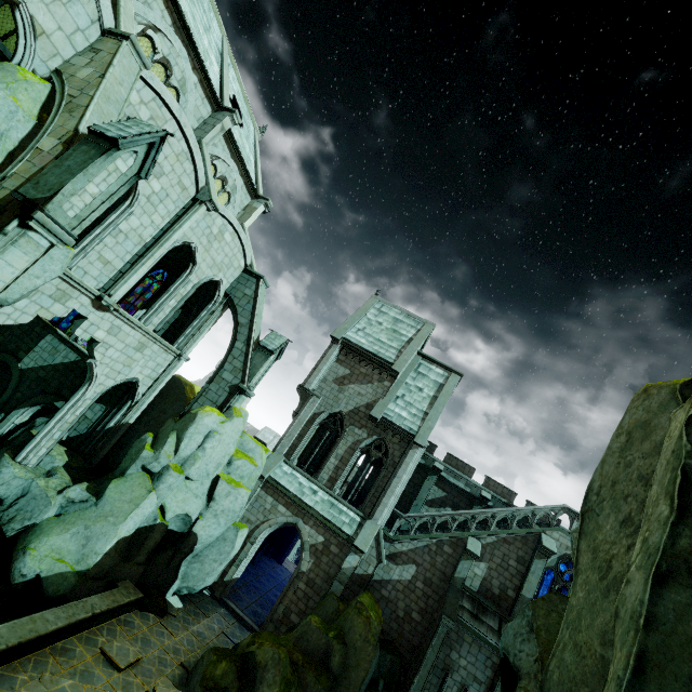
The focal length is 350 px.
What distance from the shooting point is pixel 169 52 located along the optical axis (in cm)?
1528

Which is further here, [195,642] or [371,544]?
[371,544]

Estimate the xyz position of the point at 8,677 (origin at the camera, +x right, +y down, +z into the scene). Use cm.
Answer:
(-867, 850, 888)

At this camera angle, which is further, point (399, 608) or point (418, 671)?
point (399, 608)

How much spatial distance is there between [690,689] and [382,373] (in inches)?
823

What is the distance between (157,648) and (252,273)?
1756cm

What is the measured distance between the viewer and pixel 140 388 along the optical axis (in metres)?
18.0

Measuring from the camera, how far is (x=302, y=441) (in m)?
21.8

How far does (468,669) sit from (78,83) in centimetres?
2685

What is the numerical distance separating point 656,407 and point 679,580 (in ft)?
8.75

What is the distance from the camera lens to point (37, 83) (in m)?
9.26

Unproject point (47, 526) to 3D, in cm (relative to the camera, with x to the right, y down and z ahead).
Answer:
(-1144, 689, 1323)

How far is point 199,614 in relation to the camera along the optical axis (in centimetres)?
1612

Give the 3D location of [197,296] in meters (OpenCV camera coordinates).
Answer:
(-8.96, -2.96, 20.84)

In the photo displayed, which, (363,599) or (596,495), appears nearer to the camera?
(596,495)

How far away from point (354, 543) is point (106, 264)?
57.1ft

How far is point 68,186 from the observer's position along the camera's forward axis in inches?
295

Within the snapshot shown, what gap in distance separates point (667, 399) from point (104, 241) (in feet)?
55.3

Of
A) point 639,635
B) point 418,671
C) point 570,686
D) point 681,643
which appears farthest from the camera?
point 418,671

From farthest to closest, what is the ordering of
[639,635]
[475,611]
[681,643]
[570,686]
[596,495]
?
1. [475,611]
2. [596,495]
3. [570,686]
4. [639,635]
5. [681,643]

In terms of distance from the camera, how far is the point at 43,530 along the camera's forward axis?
42.9 feet

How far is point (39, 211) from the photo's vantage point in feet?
23.8

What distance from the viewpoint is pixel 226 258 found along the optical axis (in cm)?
1939
